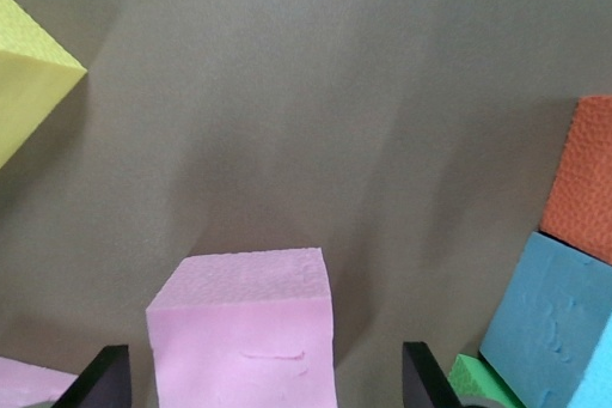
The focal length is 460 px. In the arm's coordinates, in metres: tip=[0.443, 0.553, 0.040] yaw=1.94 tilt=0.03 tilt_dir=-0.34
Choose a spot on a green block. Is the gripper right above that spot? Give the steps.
Green block: pixel (473, 378)
Spot straight below the gripper: (266, 351)
Offset right in the image ≈ 0.083 m
Offset up in the image ≈ -0.026 m
Image right, in the arm's axes = (cos(yaw), sin(yaw)) = (cos(1.94), sin(1.94)) = (-0.361, 0.933)
Image up, in the arm's axes = (-sin(yaw), cos(yaw)) = (-0.933, -0.361)
Move = offset right * image right + offset up * image up = 0.083 * (-0.361, 0.933) + (-0.026) * (-0.933, -0.361) = (-0.006, 0.087) m
Target = tip + move = (0.443, 0.553) + (-0.006, 0.087) = (0.437, 0.640) m
Distance to move = sqrt((-0.006)^2 + 0.087^2) = 0.087 m
Lined up (within 0.02 m)? 0.087 >= 0.02, so no
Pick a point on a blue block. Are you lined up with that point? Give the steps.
Blue block: pixel (582, 333)
Spot straight below the gripper: (266, 351)
Offset right in the image ≈ 0.107 m
Offset up in the image ≈ 0.009 m
Image right, in the arm's axes = (cos(yaw), sin(yaw)) = (cos(1.94), sin(1.94)) = (-0.361, 0.933)
Image up, in the arm's axes = (-sin(yaw), cos(yaw)) = (-0.933, -0.361)
Move = offset right * image right + offset up * image up = 0.107 * (-0.361, 0.933) + 0.009 * (-0.933, -0.361) = (-0.047, 0.097) m
Target = tip + move = (0.443, 0.553) + (-0.047, 0.097) = (0.396, 0.650) m
Distance to move = sqrt((-0.047)^2 + 0.097^2) = 0.108 m
Lined up (within 0.02 m)? 0.108 >= 0.02, so no
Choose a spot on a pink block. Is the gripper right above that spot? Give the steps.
Pink block: pixel (239, 323)
Spot straight below the gripper: (266, 351)
Offset right in the image ≈ -0.007 m
Offset up in the image ≈ 0.019 m
Image right, in the arm's axes = (cos(yaw), sin(yaw)) = (cos(1.94), sin(1.94)) = (-0.361, 0.933)
Image up, in the arm's axes = (-sin(yaw), cos(yaw)) = (-0.933, -0.361)
Move = offset right * image right + offset up * image up = -0.007 * (-0.361, 0.933) + 0.019 * (-0.933, -0.361) = (-0.015, -0.013) m
Target = tip + move = (0.443, 0.553) + (-0.015, -0.013) = (0.428, 0.540) m
Distance to move = sqrt((-0.015)^2 + (-0.013)^2) = 0.01985 m
Lined up (within 0.02 m)? 0.01985 < 0.02, so yes
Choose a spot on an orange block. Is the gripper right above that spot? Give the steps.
Orange block: pixel (611, 207)
Spot straight below the gripper: (266, 351)
Offset right in the image ≈ 0.123 m
Offset up in the image ≈ 0.049 m
Image right, in the arm's axes = (cos(yaw), sin(yaw)) = (cos(1.94), sin(1.94)) = (-0.361, 0.933)
Image up, in the arm's axes = (-sin(yaw), cos(yaw)) = (-0.933, -0.361)
Move = offset right * image right + offset up * image up = 0.123 * (-0.361, 0.933) + 0.049 * (-0.933, -0.361) = (-0.090, 0.097) m
Target = tip + move = (0.443, 0.553) + (-0.090, 0.097) = (0.353, 0.650) m
Distance to move = sqrt((-0.090)^2 + 0.097^2) = 0.132 m
Lined up (within 0.02 m)? 0.132 >= 0.02, so no
